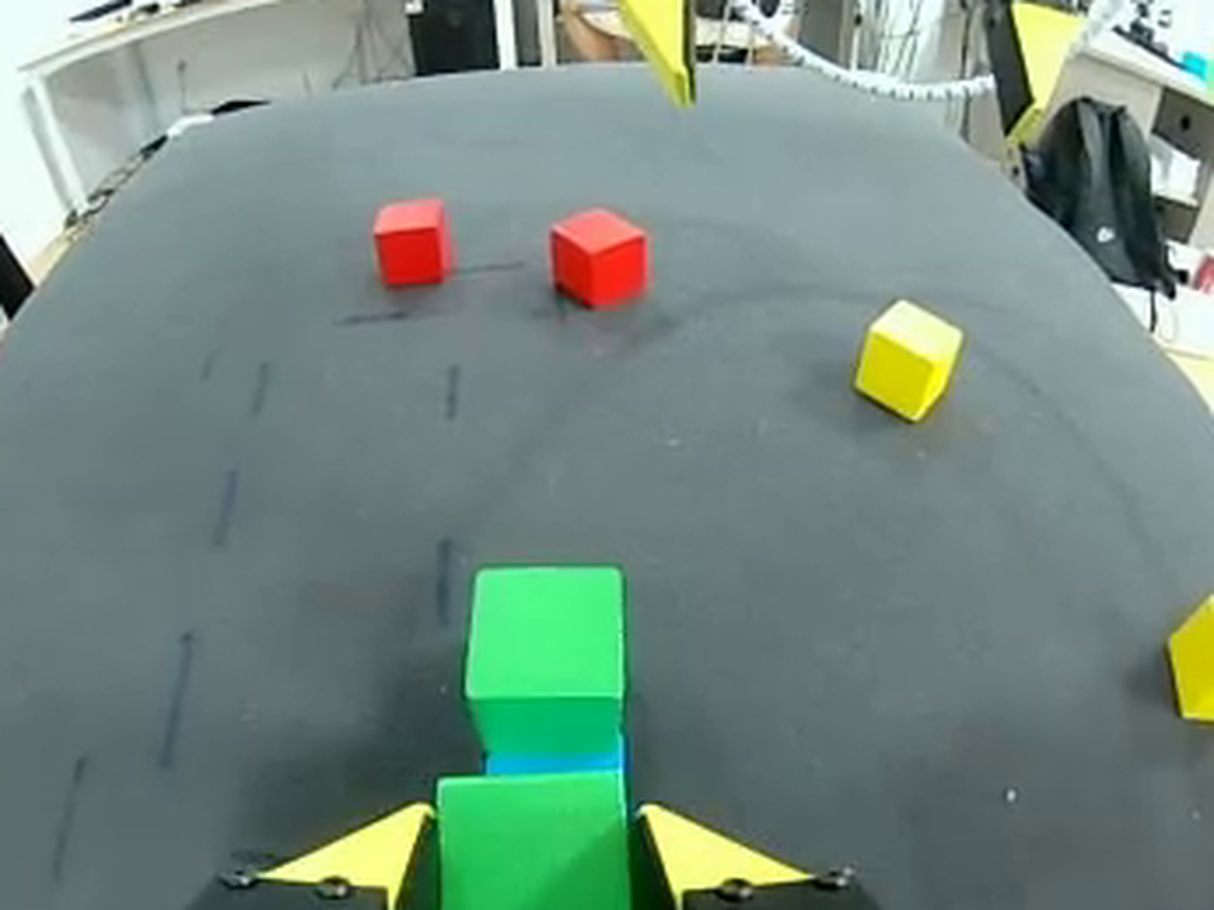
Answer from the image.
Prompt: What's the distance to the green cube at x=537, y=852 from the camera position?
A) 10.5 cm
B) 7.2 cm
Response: A) 10.5 cm

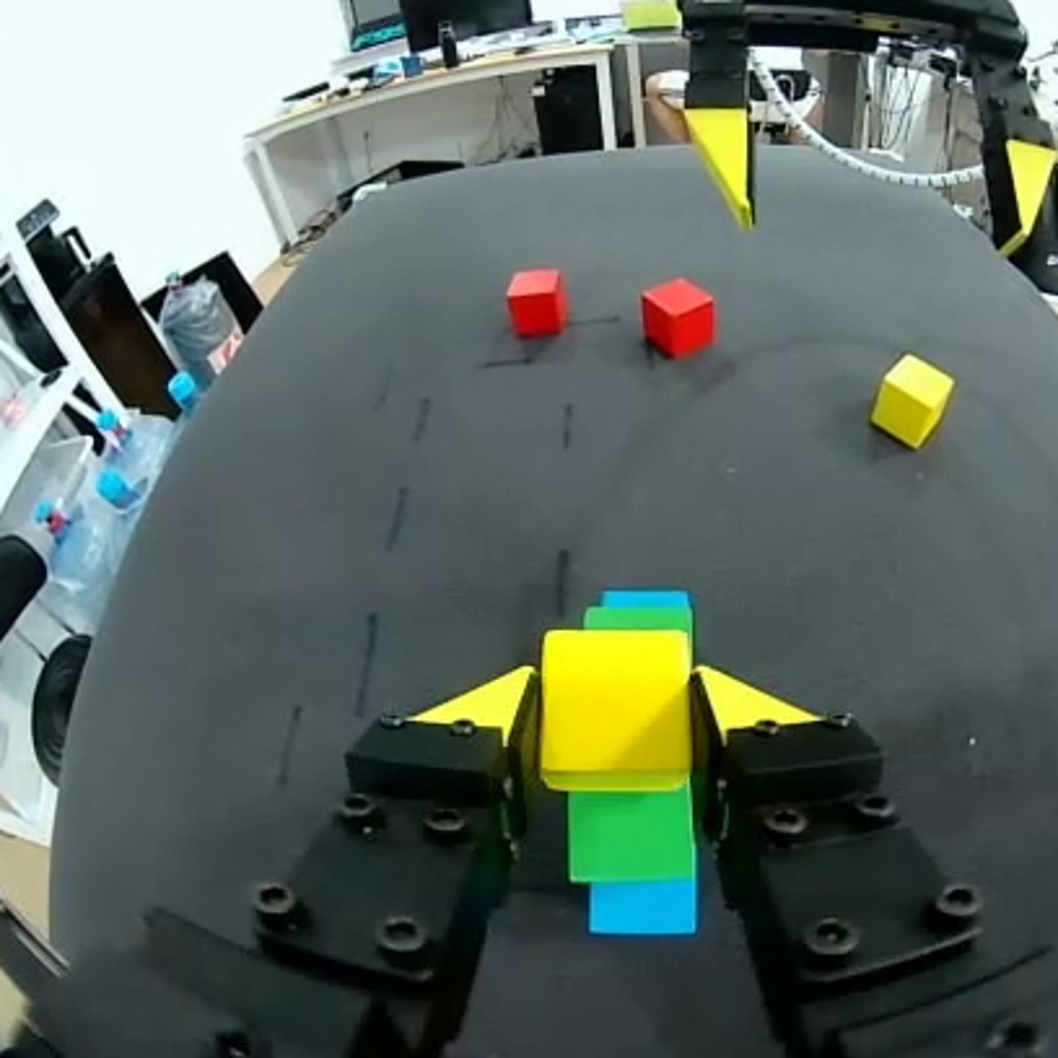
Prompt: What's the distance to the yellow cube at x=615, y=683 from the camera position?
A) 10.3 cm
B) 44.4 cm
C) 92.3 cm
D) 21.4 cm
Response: A) 10.3 cm

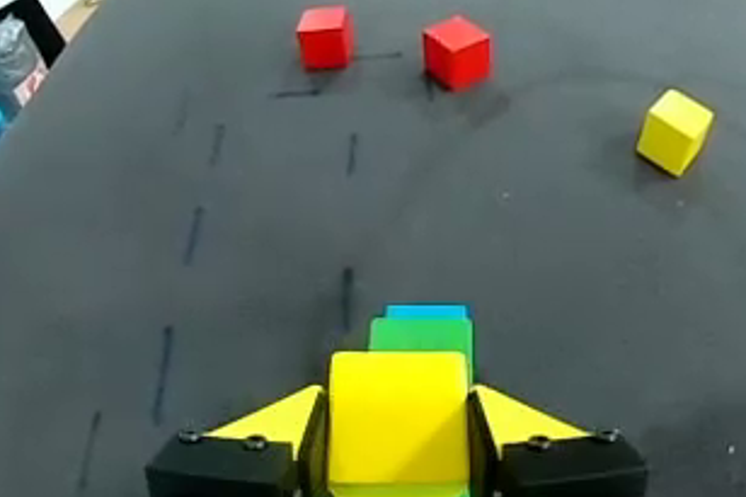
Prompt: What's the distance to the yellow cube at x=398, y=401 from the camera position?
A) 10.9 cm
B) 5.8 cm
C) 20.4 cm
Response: A) 10.9 cm

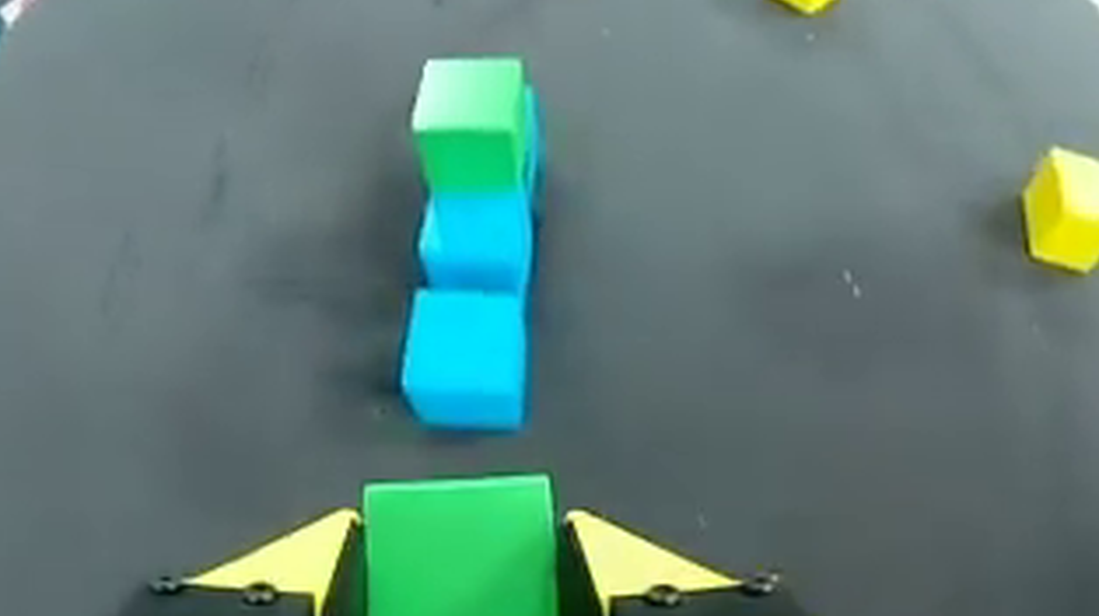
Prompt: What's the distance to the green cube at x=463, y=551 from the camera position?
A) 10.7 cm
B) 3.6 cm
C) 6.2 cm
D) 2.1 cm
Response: A) 10.7 cm

